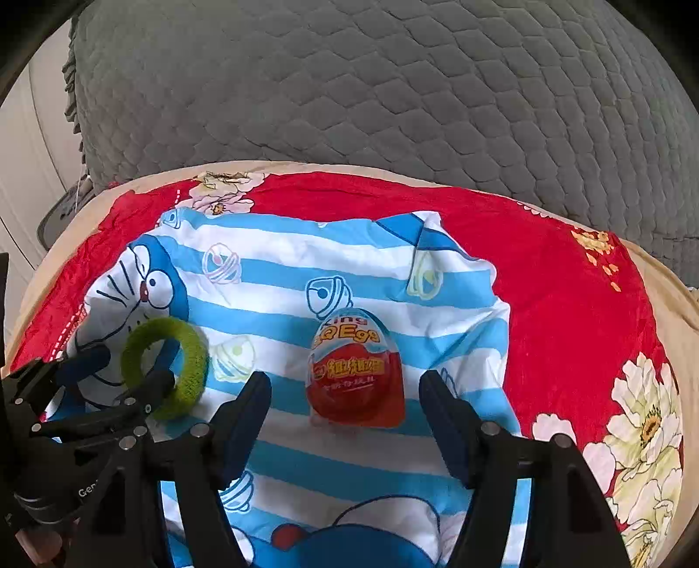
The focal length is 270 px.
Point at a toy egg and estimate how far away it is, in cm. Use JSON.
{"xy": [356, 371], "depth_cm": 12.3}
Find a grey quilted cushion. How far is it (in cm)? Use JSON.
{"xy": [393, 87], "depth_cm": 26.6}
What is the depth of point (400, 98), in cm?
27.7
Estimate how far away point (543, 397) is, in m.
0.146
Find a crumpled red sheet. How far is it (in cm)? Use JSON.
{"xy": [546, 284], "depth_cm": 19.5}
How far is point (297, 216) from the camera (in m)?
0.262
